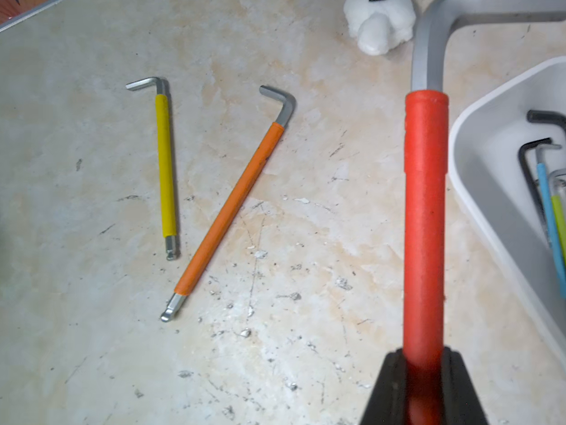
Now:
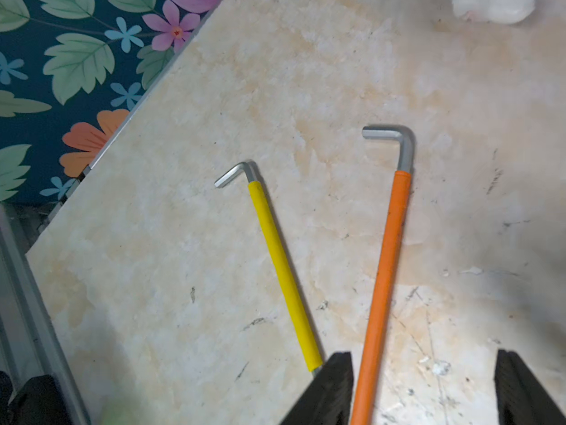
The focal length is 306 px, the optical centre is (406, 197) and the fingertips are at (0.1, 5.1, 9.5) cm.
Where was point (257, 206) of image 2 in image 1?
[159, 114]
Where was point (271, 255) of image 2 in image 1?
[159, 153]
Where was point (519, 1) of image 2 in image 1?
[375, 43]
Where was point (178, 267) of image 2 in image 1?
[70, 140]
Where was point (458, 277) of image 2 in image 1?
[291, 202]
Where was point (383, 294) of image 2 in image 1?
[235, 200]
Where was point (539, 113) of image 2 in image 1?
[379, 117]
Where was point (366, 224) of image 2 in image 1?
[241, 151]
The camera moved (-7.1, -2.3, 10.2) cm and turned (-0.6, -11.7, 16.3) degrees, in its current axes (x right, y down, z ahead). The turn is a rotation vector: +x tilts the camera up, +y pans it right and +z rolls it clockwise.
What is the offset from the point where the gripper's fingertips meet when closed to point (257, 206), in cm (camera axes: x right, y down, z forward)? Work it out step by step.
In image 1: (159, 114)
Lens distortion: small, but non-square pixels can throw off triangulation
Estimated depth: about 22.7 cm
Right of the camera: about -11.2 cm
Down from the camera: about 0.6 cm
From the fingertips = (right, down, depth) - fingertips = (-11.2, 0.6, 22.7) - (0.1, 5.1, 9.5) = (-11.3, -4.5, 13.2) cm
Between the fingers? no
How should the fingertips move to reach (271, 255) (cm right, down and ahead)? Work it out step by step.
In image 1: (159, 153)
Lens distortion: small, but non-square pixels can throw off triangulation
Estimated depth: about 21.4 cm
Right of the camera: about -9.5 cm
Down from the camera: about 3.8 cm
From the fingertips = (right, down, depth) - fingertips = (-9.5, 3.8, 21.4) - (0.1, 5.1, 9.5) = (-9.6, -1.3, 11.9) cm
Between the fingers? no
